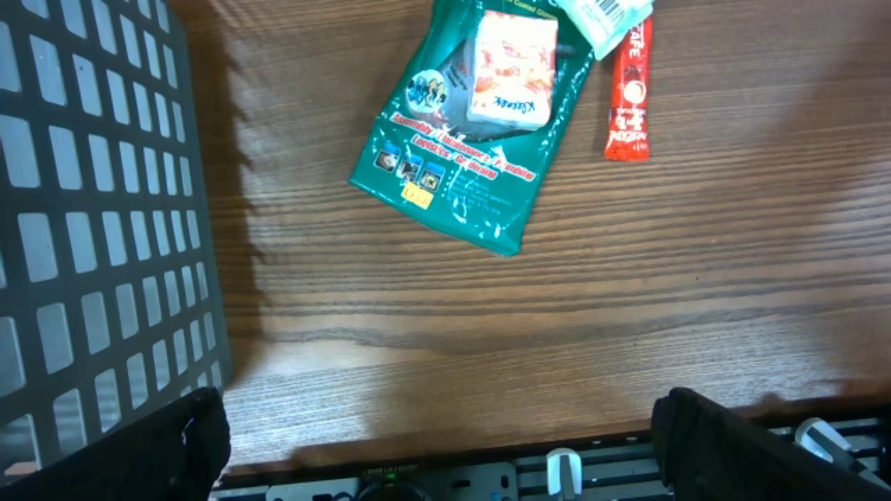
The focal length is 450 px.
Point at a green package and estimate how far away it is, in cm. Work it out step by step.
Pixel: (453, 167)
Opposite edges: (399, 79), (560, 142)
Size in pixels = sqrt((560 - 399)^2 + (142 - 79)^2) = 173 px
True size ≈ 12.7 cm
Distance = focal length * true size / size in pixels = 450 * 12.7 / 173 = 33.0 cm
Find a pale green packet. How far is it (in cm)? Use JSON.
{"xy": [599, 28], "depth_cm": 31.3}
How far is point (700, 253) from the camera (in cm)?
36.4
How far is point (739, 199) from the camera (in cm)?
35.9
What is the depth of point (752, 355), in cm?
37.3
